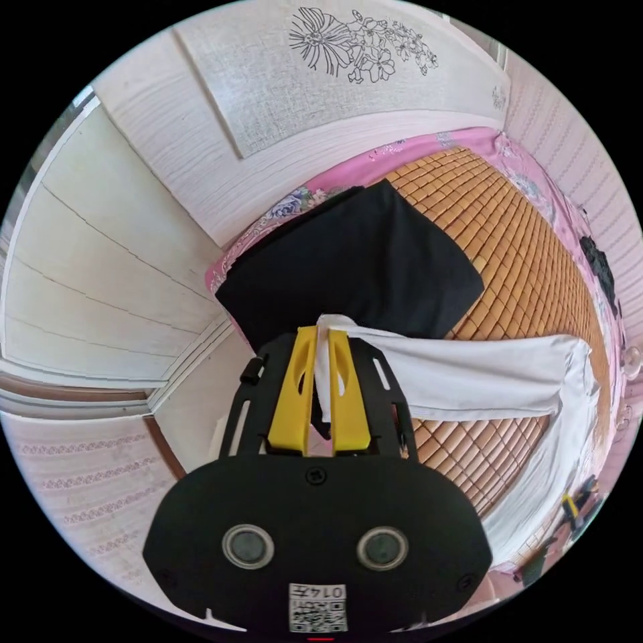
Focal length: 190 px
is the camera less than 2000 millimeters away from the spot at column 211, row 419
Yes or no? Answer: yes
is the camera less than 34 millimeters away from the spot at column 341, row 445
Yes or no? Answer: no
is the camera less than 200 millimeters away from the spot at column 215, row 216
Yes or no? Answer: no
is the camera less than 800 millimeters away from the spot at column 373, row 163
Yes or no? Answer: yes
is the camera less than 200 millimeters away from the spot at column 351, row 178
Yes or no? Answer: no
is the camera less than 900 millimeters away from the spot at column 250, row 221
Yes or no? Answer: yes
